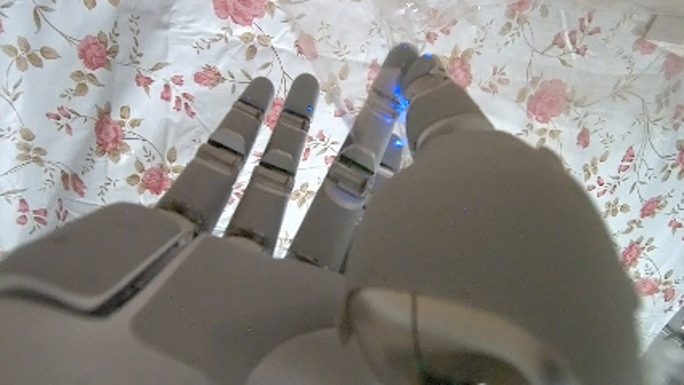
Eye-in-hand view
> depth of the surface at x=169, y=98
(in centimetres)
59.1 centimetres or so.
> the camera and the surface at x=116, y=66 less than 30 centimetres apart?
no
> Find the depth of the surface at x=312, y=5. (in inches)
Approximately 22.2 inches.
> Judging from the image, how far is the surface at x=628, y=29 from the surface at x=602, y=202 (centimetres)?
Roughly 34.7 centimetres.
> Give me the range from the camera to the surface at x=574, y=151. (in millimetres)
Looks like 758 millimetres.
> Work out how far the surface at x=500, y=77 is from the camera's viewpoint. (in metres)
Maybe 0.663 metres.
